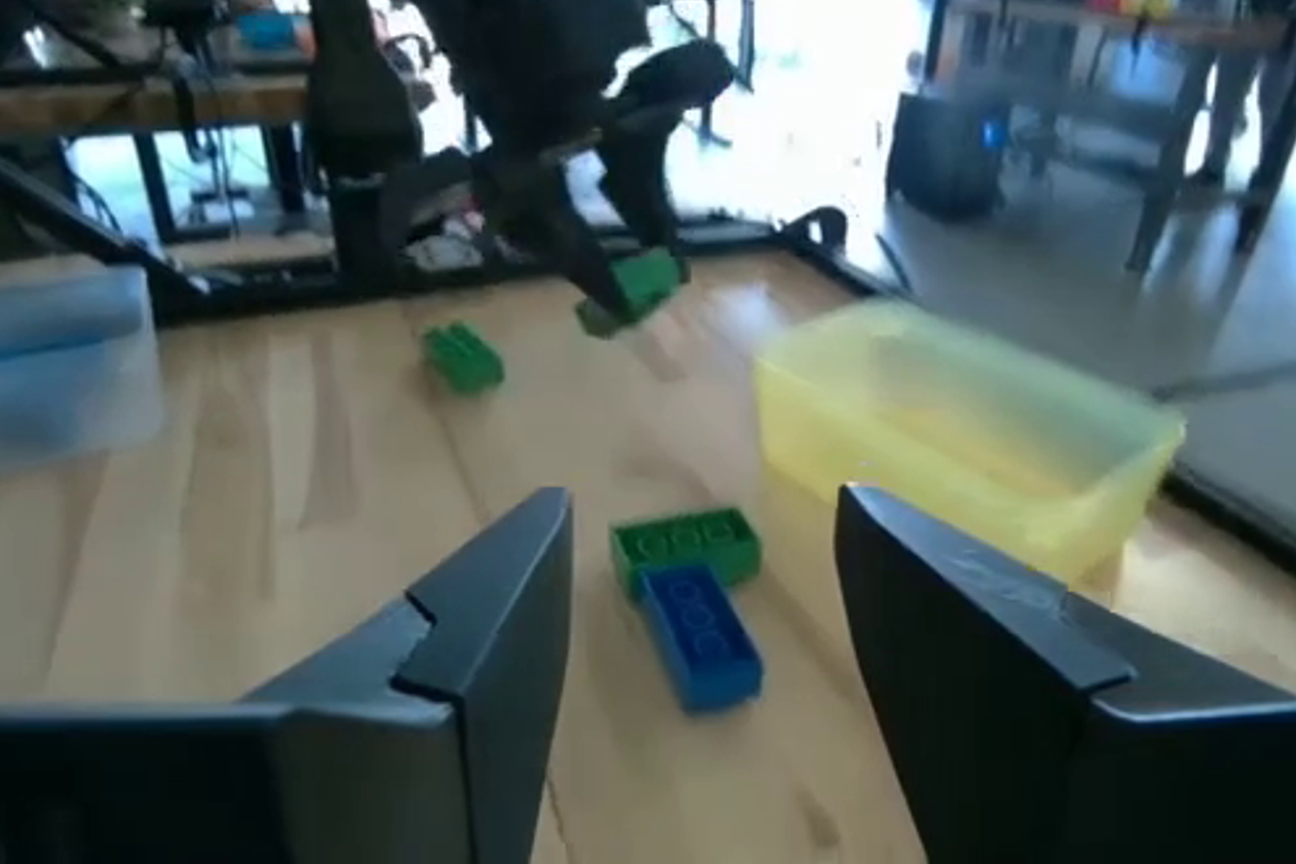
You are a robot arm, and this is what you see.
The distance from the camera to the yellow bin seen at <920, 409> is 52.2 centimetres.
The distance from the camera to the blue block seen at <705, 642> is 33.5 centimetres.
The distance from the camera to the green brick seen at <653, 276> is 40.2 centimetres.
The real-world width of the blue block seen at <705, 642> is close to 3.5 centimetres.
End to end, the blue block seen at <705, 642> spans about 6.4 centimetres.
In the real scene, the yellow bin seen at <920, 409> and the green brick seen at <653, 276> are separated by 21.5 centimetres, point to point.
